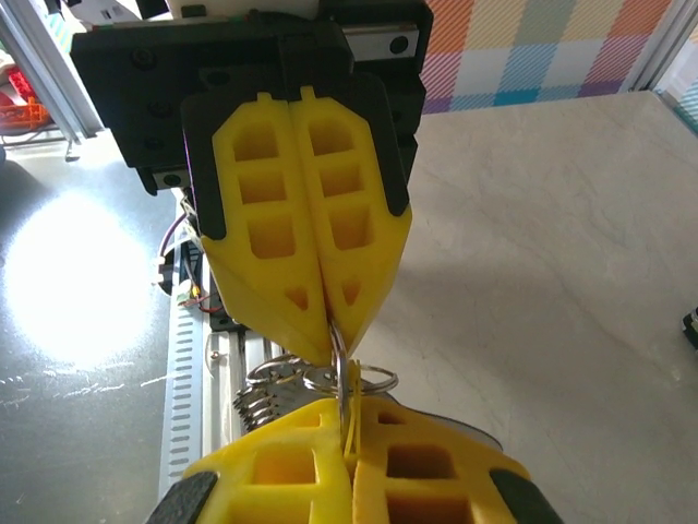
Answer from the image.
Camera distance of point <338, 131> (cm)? 10.7 cm.
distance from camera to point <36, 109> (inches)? 28.2 in.
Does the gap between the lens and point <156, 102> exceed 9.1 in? No.
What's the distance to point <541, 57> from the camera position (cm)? 75.3 cm.
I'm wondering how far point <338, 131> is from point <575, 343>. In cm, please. 49.2 cm.
